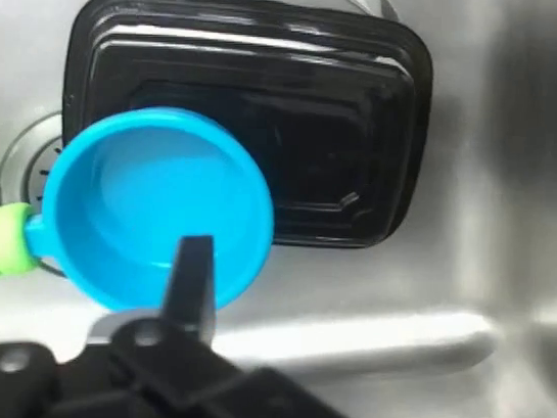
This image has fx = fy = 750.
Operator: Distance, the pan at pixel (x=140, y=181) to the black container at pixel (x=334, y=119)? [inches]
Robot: 4.5
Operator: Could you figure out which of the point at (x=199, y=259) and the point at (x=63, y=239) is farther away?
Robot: point at (x=63, y=239)
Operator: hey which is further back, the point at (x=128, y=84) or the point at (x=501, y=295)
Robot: point at (x=501, y=295)
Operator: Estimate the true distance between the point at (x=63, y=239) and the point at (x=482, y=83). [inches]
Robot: 10.3
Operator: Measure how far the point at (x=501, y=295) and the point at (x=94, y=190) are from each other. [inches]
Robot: 10.6
